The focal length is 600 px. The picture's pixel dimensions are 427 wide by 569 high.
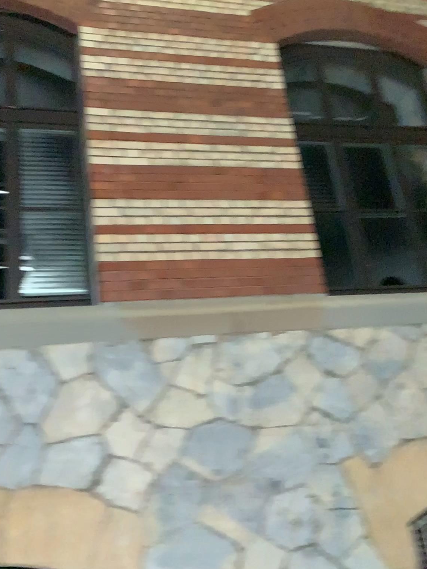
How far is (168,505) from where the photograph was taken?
11.8 ft

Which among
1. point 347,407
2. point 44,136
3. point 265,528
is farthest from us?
point 44,136

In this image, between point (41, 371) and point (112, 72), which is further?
point (112, 72)

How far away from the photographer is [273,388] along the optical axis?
4.01 meters

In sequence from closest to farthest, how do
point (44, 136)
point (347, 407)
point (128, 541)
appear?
point (128, 541), point (347, 407), point (44, 136)

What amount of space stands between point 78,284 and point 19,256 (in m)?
0.46

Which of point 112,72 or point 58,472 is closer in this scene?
point 58,472

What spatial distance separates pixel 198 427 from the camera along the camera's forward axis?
12.5ft

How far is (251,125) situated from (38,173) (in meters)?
1.74

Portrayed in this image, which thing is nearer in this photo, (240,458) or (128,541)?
(128,541)

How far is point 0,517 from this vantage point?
10.9ft

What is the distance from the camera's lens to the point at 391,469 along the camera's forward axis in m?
4.02

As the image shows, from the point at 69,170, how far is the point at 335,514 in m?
3.11

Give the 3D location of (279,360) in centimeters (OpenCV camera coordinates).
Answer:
(45, 51, 409)

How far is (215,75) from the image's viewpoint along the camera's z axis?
4.93 meters

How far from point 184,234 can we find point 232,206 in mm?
457

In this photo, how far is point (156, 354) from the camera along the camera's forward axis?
12.7ft

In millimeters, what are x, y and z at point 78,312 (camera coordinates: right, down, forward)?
(-883, 184, 3907)

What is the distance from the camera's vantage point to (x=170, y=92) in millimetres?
4770

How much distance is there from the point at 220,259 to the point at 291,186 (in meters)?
0.90

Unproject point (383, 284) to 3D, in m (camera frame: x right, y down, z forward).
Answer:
(1.40, 0.00, 4.96)

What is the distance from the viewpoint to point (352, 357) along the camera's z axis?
425cm

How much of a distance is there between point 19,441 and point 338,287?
2646mm
